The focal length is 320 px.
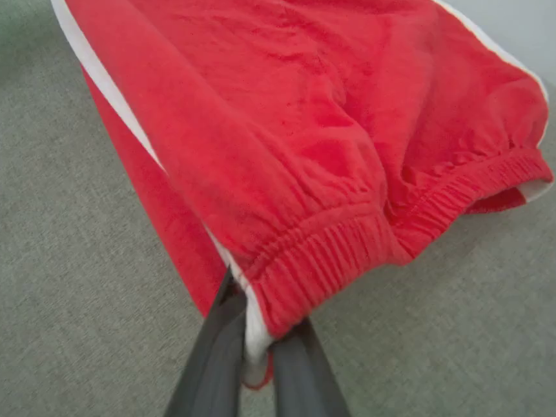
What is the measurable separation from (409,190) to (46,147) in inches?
8.50

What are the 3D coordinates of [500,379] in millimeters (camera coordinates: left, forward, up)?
(-101, 145, -78)

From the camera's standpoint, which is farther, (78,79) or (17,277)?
(78,79)

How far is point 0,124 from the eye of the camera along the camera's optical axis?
20.3cm

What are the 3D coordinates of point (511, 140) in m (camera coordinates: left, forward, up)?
(-0.128, 0.181, 0.038)

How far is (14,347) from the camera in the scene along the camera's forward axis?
0.497ft

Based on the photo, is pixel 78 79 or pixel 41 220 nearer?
pixel 41 220

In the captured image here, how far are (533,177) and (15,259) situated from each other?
11.33 inches

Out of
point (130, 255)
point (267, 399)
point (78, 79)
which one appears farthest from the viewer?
point (78, 79)

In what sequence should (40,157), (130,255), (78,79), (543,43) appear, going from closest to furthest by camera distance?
(130,255), (40,157), (78,79), (543,43)

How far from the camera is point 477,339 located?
0.153 meters

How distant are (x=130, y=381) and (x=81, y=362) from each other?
28mm

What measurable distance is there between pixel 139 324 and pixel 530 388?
0.185m

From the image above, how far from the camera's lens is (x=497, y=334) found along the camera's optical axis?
155 mm

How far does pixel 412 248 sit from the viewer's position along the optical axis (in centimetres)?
14.9

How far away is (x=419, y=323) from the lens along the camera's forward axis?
0.505 ft

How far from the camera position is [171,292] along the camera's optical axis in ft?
0.511

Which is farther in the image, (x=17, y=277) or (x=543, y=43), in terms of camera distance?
(x=543, y=43)

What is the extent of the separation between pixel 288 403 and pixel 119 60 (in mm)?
163

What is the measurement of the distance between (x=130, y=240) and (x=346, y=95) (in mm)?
147

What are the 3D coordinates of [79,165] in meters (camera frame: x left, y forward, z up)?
(0.121, 0.186, 0.026)

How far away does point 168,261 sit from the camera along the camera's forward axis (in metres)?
0.162

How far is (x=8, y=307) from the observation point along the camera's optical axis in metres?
0.159
